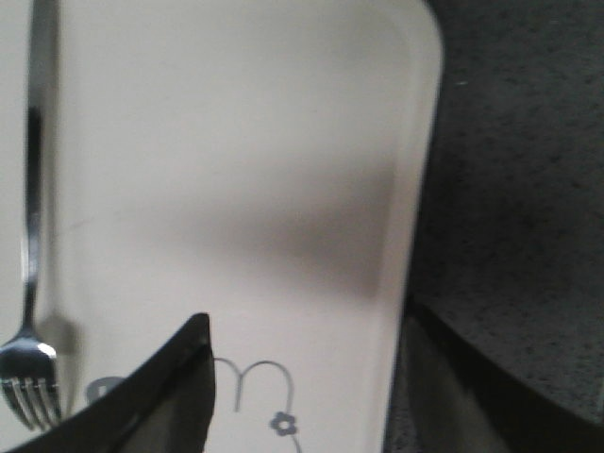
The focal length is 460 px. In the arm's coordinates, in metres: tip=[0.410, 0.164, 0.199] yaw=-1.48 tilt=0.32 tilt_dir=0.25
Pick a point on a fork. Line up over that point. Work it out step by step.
Fork: at (28, 373)
Going straight down, the gripper lands at: (318, 282)
Error right in the image ≈ -0.119 m
Error up in the image ≈ -0.033 m
Image right, in the arm's axes = (cos(yaw), sin(yaw)) = (cos(-1.48), sin(-1.48)) = (0.091, -0.996)
Image up, in the arm's axes = (-sin(yaw), cos(yaw)) = (0.996, 0.091)
Move = error right * image right + error up * image up = -0.119 * (0.091, -0.996) + (-0.033) * (0.996, 0.091) = (-0.044, 0.116) m
Target = tip + move = (0.410, 0.164) + (-0.044, 0.116) = (0.366, 0.280) m
Length of the move = sqrt((-0.044)^2 + 0.116^2) = 0.124 m
Lined up already (within 0.02 m)? 0.124 >= 0.02, so no
